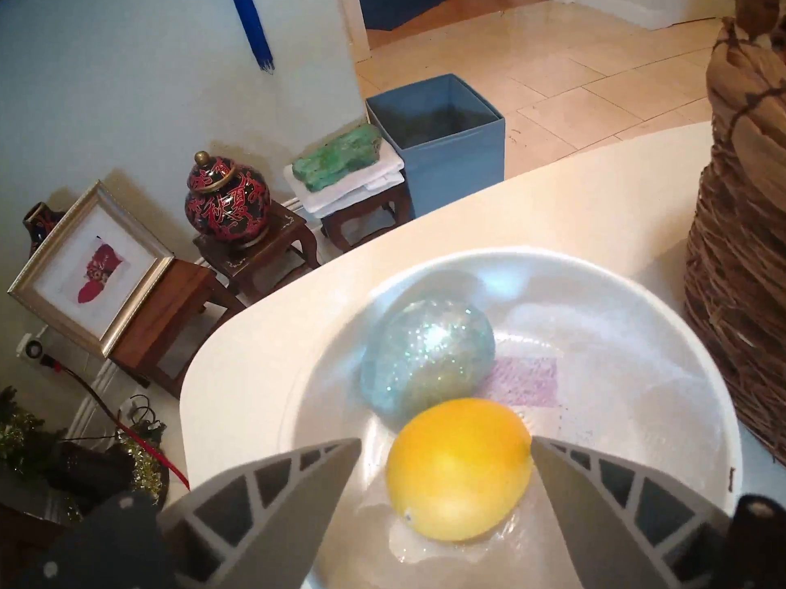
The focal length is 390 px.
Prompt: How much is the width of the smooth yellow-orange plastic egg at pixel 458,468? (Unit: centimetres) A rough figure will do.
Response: About 4cm.

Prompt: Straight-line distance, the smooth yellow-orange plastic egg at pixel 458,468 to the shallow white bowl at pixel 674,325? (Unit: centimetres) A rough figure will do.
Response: Estimated: 8cm.

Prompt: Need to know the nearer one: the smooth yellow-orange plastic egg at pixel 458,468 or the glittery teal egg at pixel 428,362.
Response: The closer one is the smooth yellow-orange plastic egg.

